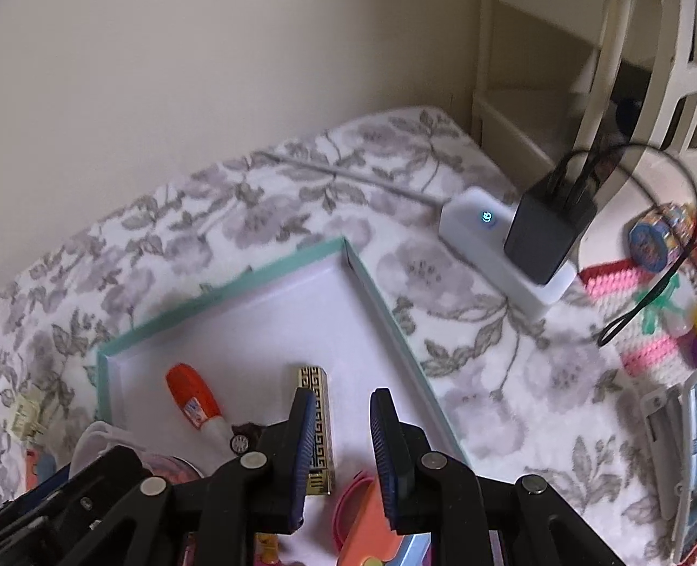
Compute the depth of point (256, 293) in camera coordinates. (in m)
about 0.253m
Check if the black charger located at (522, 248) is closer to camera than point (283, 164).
yes
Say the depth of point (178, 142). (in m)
about 0.345m
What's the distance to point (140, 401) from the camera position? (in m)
about 0.221m
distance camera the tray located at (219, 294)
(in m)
about 0.240m
